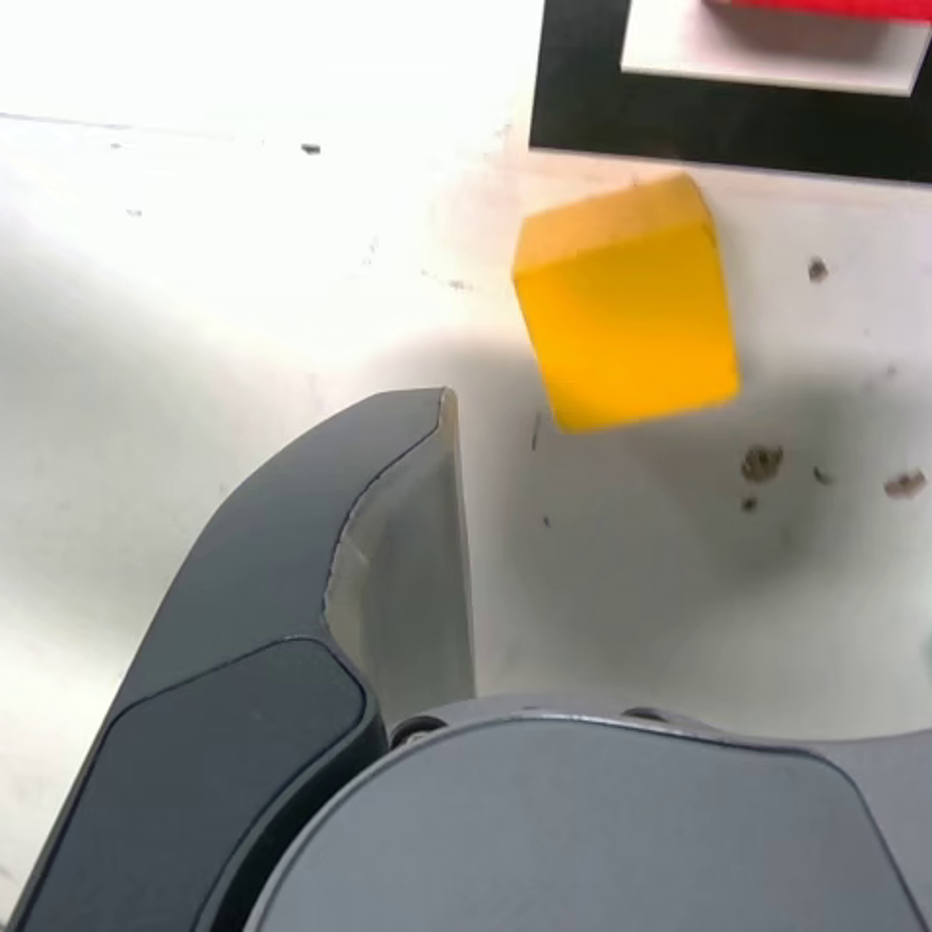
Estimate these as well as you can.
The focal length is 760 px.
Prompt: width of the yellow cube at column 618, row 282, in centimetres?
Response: 3.8cm

